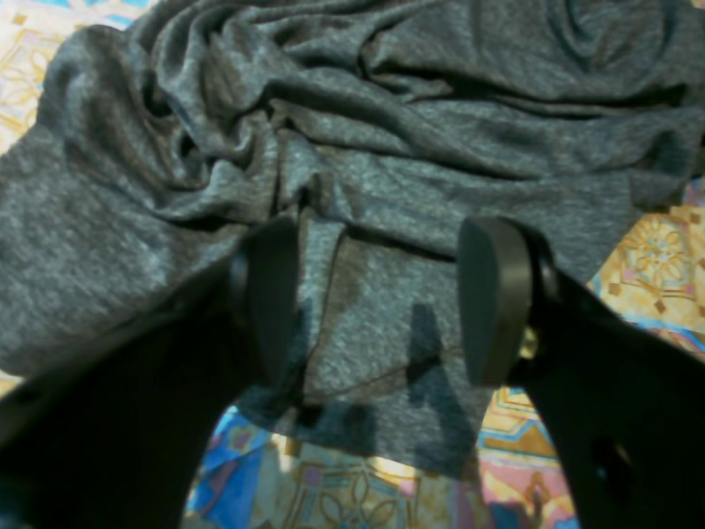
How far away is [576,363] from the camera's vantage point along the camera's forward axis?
0.071m

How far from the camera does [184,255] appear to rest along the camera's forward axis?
0.181m

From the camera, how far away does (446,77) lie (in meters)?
0.238

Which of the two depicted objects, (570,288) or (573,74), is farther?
(573,74)

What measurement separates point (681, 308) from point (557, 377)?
21.3 cm

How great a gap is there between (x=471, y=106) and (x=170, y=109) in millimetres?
160

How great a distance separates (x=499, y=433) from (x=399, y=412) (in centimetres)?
5.1

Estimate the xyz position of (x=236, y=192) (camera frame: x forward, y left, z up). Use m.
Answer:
(0.181, 0.050, 0.032)

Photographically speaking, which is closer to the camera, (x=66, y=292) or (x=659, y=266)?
(x=66, y=292)

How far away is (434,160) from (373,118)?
4.1 cm

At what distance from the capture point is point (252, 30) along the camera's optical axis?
0.218 meters

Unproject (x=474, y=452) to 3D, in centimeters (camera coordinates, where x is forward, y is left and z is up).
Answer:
(18.2, -5.8, -8.8)

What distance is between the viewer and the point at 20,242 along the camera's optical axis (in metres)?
0.176

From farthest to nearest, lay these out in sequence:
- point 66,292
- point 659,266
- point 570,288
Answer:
point 659,266 > point 66,292 > point 570,288

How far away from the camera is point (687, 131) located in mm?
225

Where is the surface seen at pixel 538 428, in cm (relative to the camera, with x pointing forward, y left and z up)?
(18.8, -9.2, -8.1)

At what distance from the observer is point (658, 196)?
224 mm

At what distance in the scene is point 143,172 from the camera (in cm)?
18.4

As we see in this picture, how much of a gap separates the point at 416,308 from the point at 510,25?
0.197 meters

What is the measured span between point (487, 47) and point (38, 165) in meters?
0.244

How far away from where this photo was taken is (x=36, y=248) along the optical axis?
0.176 metres

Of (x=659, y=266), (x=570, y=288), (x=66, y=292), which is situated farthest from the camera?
(x=659, y=266)
